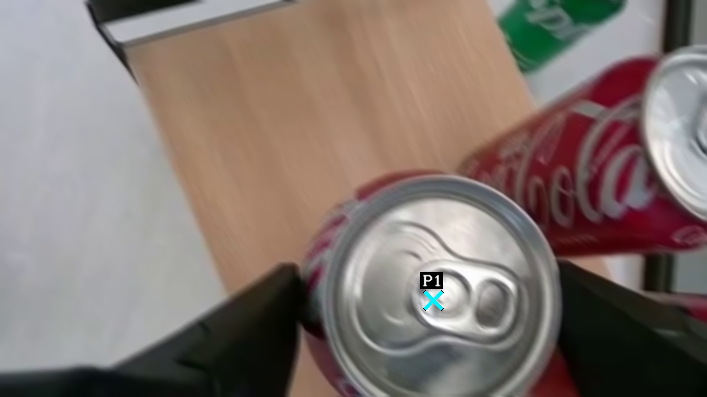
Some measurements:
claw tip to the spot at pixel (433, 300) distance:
0.010 m.
